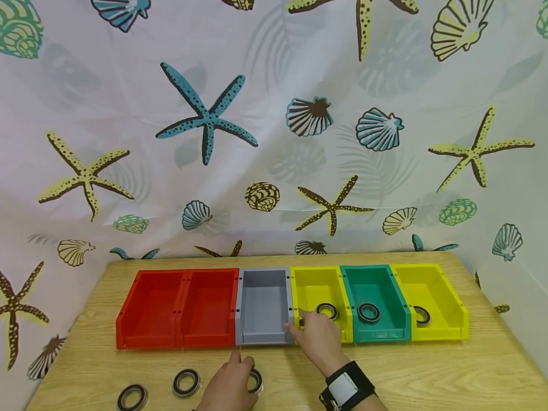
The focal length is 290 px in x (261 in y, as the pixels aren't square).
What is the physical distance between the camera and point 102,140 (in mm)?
556

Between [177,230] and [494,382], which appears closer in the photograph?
[494,382]

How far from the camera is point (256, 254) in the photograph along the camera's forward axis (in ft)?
2.70

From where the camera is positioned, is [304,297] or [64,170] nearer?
[64,170]

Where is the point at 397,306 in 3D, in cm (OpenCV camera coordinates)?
(29.7, 26.9, 68.7)

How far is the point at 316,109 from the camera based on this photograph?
1.701 ft

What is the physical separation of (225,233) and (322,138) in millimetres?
377

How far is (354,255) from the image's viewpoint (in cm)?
82.9

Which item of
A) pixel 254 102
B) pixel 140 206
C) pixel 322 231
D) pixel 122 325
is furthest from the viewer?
pixel 322 231

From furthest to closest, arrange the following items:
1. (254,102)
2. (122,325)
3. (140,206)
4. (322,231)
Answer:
(322,231) → (140,206) → (122,325) → (254,102)

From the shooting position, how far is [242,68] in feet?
1.58

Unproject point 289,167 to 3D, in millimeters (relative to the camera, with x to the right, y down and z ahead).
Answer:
(35, -92, 618)

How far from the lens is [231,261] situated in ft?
2.58

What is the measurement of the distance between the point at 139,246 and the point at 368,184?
2.049 ft

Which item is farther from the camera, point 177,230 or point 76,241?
point 177,230

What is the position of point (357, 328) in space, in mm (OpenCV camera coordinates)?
(178, 289, 607)

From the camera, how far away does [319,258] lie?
81.9cm

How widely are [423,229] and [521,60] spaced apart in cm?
46.5

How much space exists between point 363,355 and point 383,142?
1.619ft

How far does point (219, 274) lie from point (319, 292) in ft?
0.83

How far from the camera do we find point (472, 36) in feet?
1.52

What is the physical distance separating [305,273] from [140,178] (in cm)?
46.6

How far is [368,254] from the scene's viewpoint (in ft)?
2.76
